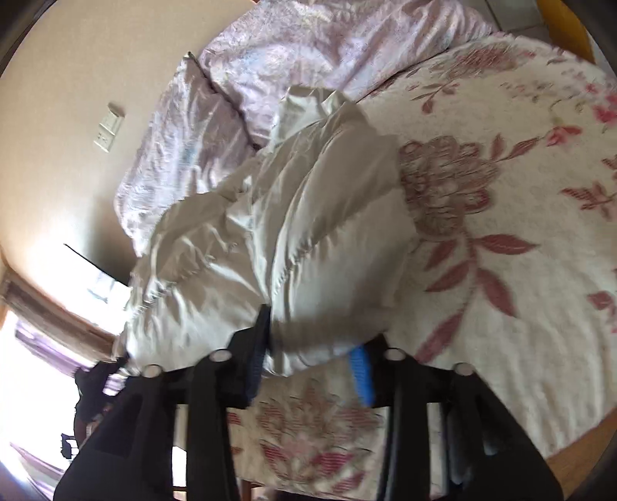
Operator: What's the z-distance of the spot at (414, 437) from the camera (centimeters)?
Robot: Maybe 4.1 cm.
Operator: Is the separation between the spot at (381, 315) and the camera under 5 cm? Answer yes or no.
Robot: no
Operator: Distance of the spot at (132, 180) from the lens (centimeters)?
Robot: That's 58.0 cm.
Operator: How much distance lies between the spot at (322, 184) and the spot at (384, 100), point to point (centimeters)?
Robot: The distance is about 29.8 cm.
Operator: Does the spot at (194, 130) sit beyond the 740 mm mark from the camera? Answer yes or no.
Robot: no
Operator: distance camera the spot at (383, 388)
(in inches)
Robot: About 2.6 in from the camera.
